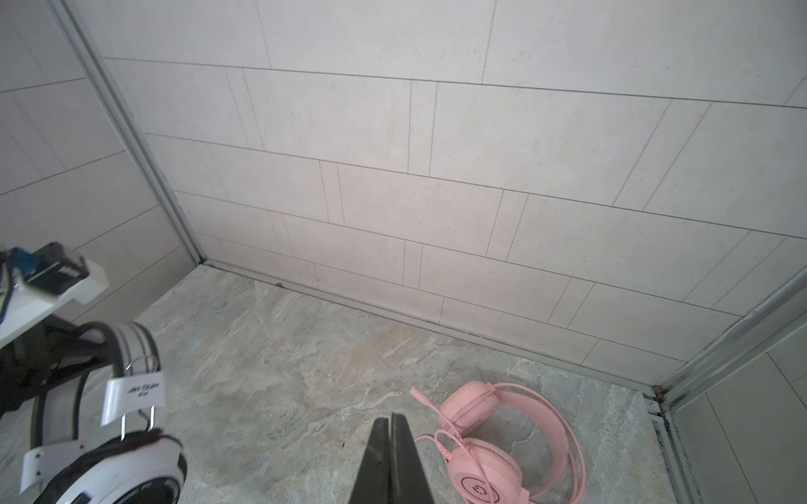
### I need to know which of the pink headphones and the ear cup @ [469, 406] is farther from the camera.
The ear cup

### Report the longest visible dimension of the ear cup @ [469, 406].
0.09 m

